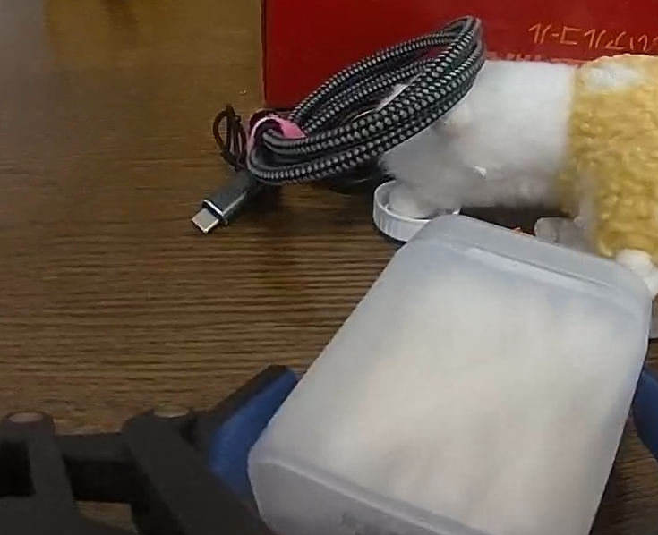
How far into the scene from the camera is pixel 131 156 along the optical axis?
26.9 centimetres

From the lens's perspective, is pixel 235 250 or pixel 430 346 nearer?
pixel 430 346

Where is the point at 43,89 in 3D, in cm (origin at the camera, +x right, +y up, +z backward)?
(-15.5, 8.9, -32.4)

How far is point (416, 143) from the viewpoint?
21.0 cm

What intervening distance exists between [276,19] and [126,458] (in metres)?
0.221

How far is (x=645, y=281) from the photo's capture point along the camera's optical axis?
154mm

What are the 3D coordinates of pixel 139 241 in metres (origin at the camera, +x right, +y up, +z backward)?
(-0.066, 0.008, -0.226)

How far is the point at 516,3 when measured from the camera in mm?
263

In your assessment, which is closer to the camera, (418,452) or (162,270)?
(418,452)

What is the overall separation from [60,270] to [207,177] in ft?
0.234

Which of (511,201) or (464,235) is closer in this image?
(464,235)

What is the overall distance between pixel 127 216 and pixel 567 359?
16.8 centimetres

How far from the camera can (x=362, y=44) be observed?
0.913 ft

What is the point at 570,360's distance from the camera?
124 mm

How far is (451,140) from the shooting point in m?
0.204

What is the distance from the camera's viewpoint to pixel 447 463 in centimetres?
10.9

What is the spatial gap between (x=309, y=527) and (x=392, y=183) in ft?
0.477

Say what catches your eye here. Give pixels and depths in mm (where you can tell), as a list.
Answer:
- braided charging cable (375, 111)
- frosted plastic container (465, 402): 118 mm
